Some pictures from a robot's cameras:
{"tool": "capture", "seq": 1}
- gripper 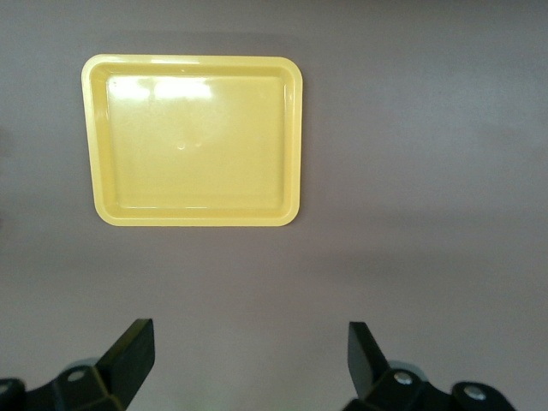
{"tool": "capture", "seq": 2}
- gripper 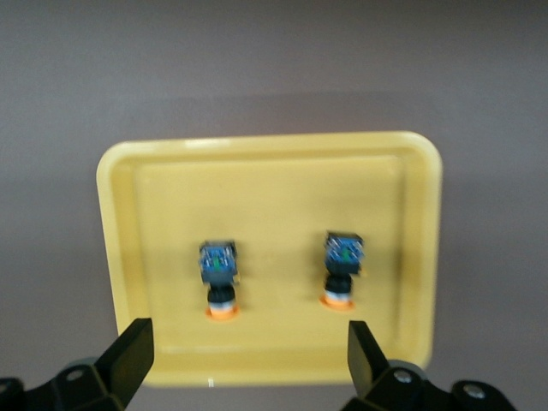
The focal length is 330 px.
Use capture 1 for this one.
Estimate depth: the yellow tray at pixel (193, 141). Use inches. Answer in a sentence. It's 21.6 inches away.
